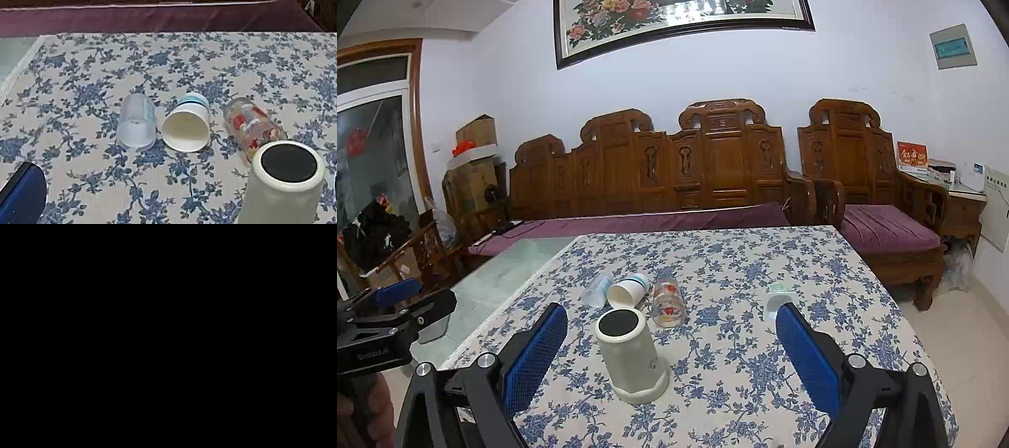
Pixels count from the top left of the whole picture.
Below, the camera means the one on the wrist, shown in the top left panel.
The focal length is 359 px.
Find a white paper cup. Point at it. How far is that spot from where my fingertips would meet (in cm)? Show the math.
Where the fingertips would meet: at (191, 155), depth ≈ 13.1 cm
White paper cup: at (186, 124), depth ≈ 51.2 cm
Forward = object depth - fingertip depth = 51.2 - 13.1 = 38.1 cm
Right of the fingertips ≈ -0.8 cm
Down from the fingertips ≈ 5.5 cm
Straight-line distance = sqrt(forward^2 + right^2 + down^2) = sqrt(38.1^2 + (-0.8)^2 + 5.5^2) = 38.5 cm
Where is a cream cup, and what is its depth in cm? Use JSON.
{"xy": [279, 208], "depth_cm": 29.4}
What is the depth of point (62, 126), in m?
0.571
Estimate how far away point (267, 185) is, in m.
0.294
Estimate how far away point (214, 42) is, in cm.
87.7
